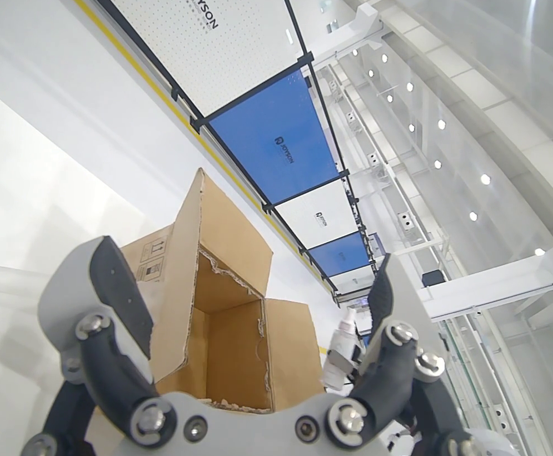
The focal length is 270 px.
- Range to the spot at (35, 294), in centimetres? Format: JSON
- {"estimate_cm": 31}
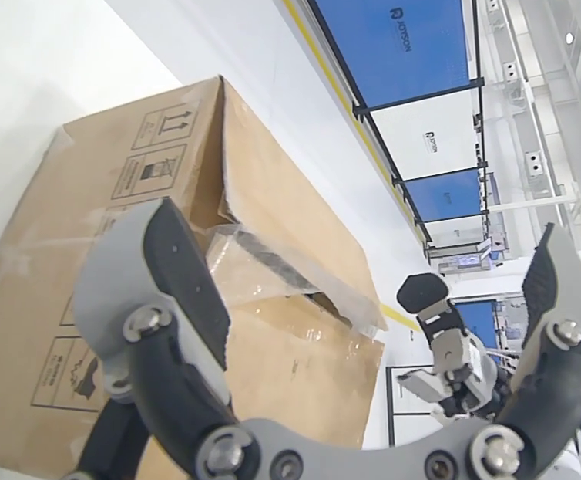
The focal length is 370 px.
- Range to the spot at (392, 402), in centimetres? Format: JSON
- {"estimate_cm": 303}
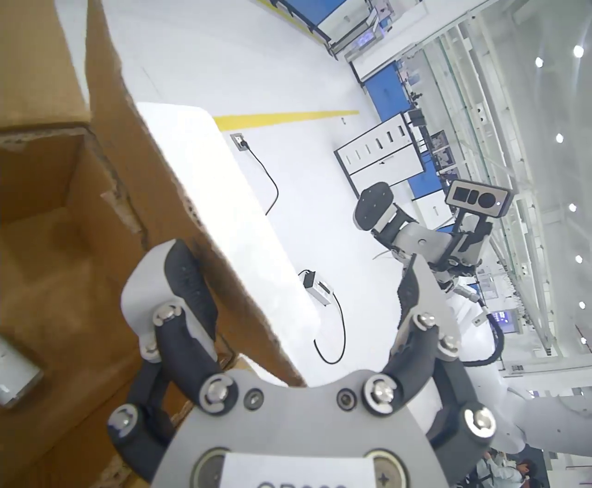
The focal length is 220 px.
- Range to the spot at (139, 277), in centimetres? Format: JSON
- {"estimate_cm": 8}
